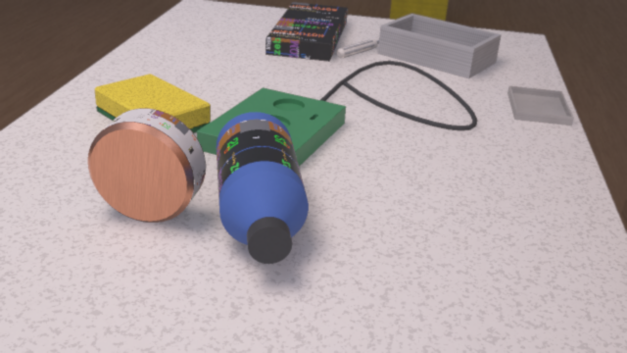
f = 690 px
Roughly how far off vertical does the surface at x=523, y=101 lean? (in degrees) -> 90
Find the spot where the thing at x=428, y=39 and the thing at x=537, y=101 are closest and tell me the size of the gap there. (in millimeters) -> 58
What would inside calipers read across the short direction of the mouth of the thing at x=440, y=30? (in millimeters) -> 74
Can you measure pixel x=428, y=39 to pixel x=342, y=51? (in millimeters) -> 112
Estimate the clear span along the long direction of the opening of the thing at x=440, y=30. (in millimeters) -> 123
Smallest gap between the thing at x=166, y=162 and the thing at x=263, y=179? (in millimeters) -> 9
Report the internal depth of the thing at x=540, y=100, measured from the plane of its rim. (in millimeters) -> 8
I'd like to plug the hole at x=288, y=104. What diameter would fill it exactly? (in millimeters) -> 33
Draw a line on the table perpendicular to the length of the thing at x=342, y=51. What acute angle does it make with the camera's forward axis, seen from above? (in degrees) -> 46
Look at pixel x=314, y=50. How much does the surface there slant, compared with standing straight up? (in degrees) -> 0
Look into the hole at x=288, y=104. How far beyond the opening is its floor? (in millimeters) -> 5
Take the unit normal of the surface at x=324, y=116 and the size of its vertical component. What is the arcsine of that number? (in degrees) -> 89
